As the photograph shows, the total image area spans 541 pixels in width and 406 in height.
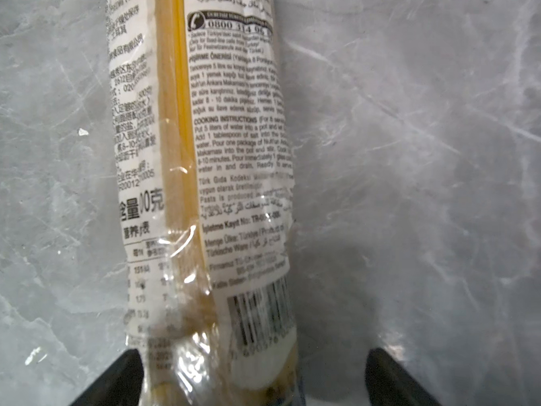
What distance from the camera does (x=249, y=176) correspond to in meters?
0.097

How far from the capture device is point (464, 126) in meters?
0.122

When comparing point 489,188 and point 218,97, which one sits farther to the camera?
point 489,188

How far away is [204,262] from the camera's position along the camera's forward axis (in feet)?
0.300

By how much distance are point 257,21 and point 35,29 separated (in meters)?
0.139

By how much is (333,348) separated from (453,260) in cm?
6.1

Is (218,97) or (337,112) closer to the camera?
(218,97)

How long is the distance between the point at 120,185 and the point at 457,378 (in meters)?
0.156

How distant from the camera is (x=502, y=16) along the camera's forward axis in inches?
4.89

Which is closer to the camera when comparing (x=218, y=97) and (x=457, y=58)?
(x=218, y=97)

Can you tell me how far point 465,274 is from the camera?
11.7 centimetres

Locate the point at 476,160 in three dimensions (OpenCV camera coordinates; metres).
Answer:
(0.086, -0.017, 0.121)

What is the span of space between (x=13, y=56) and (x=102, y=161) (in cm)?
8.5

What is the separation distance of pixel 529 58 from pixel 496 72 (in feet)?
0.045

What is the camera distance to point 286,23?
0.437 feet

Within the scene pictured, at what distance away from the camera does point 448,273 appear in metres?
0.118

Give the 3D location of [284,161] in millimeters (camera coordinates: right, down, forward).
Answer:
(5, -15, 103)

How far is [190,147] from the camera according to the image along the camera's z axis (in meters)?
0.094

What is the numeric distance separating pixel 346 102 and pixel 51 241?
16.4 cm

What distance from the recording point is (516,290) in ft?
0.378

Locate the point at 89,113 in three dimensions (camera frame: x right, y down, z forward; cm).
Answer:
(-9.8, -4.5, 14.0)
